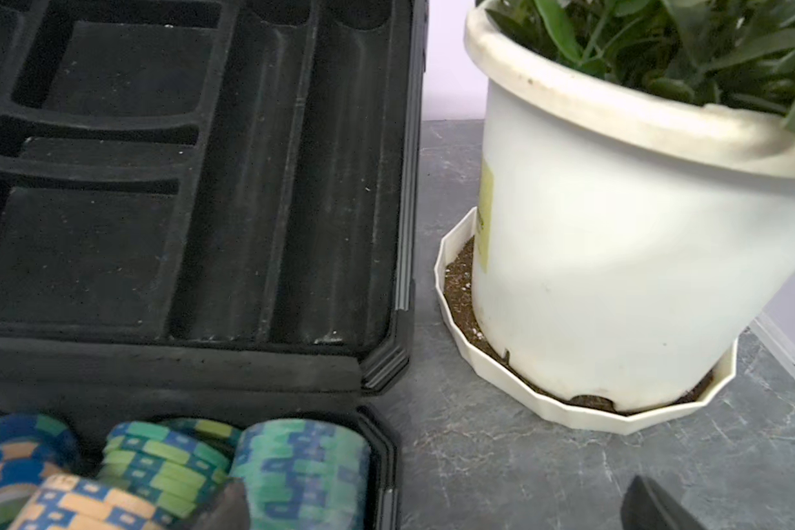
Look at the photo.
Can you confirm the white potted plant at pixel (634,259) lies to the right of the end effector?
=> yep
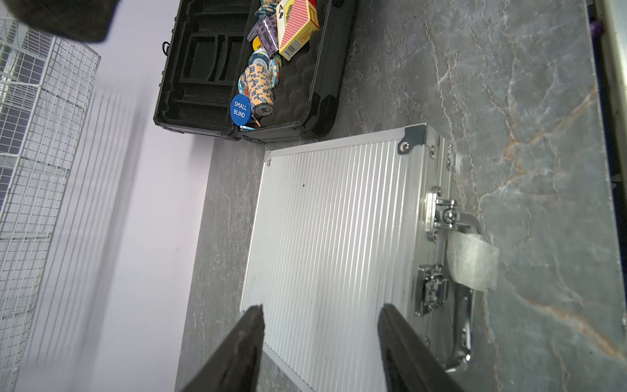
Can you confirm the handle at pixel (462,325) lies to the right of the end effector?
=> yep
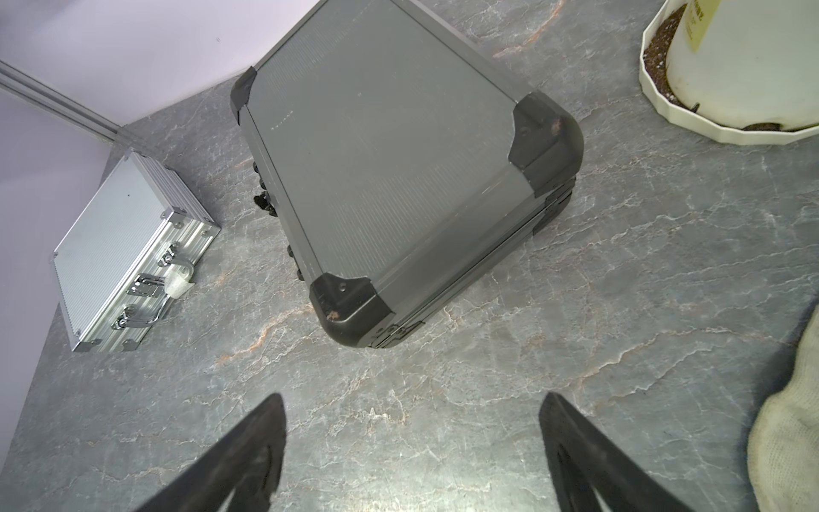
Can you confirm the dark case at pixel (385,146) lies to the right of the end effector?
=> nope
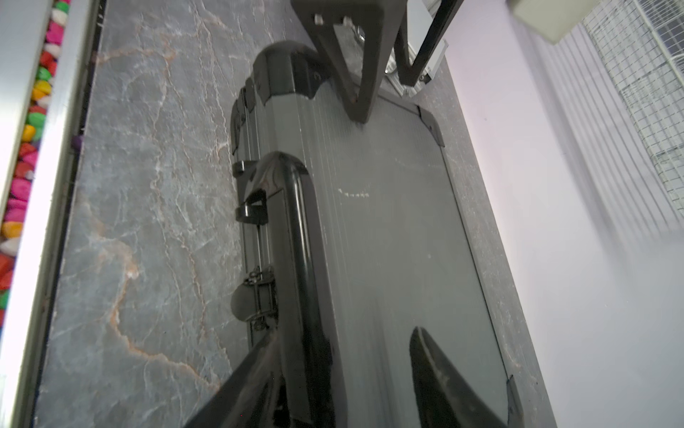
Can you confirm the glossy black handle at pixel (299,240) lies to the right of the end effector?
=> nope
